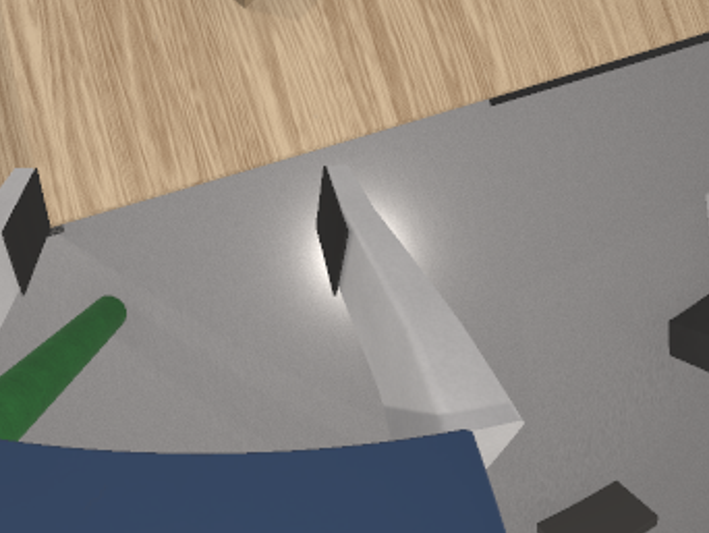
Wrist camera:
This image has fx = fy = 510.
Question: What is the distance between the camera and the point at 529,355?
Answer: Around 1.4 meters.

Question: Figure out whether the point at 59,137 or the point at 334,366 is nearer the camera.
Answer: The point at 59,137.

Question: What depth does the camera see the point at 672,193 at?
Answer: Around 1.5 meters.

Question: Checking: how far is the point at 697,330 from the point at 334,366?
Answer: Around 1.2 meters.

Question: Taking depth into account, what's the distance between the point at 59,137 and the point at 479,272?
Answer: Around 1.2 meters.

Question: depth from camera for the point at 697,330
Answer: Around 1.4 meters.

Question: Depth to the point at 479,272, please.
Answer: Around 1.3 meters.

